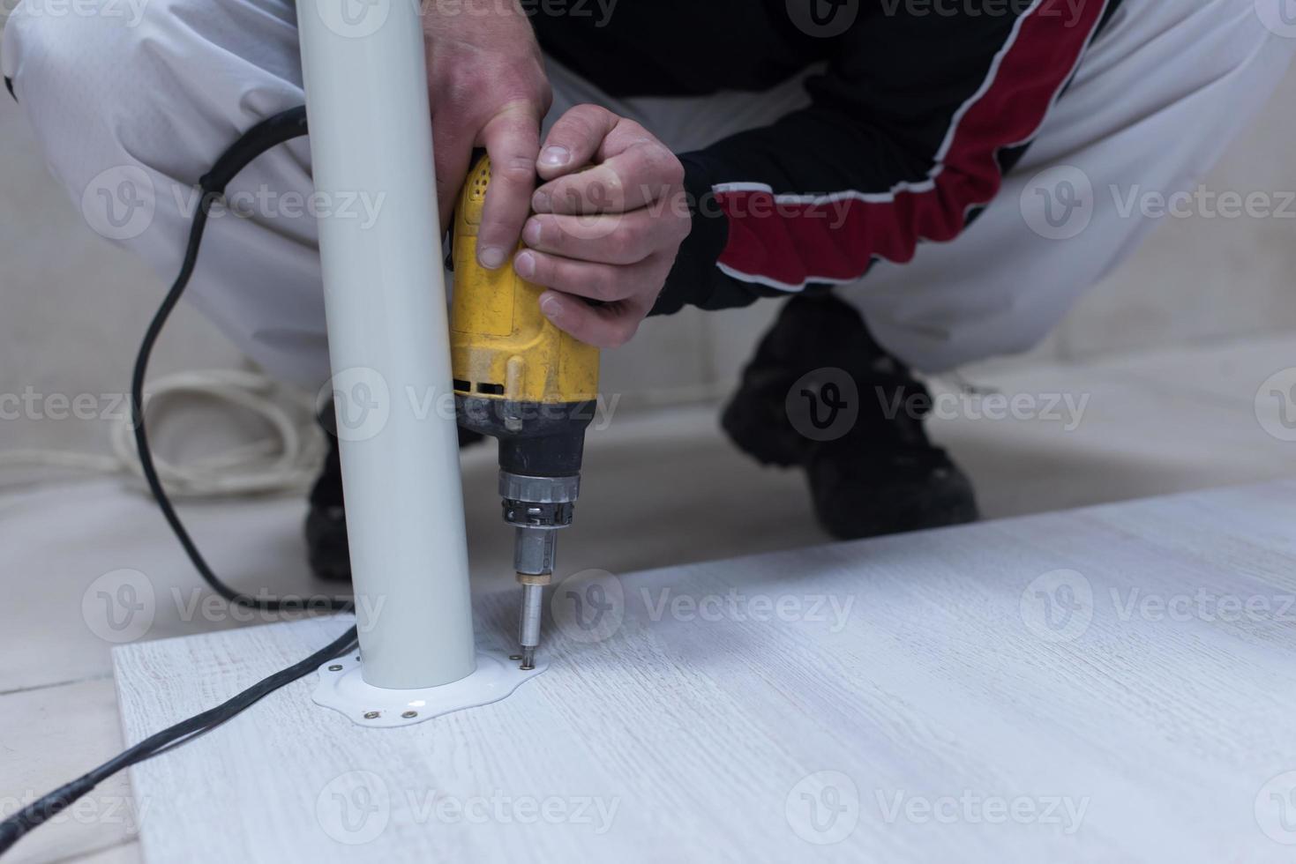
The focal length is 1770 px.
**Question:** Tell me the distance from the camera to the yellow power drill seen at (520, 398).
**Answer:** 0.828 metres

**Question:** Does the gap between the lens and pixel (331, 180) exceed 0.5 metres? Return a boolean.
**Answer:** true

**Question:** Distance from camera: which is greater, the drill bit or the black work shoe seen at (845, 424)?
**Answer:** the black work shoe

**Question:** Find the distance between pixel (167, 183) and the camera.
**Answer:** 0.994 metres

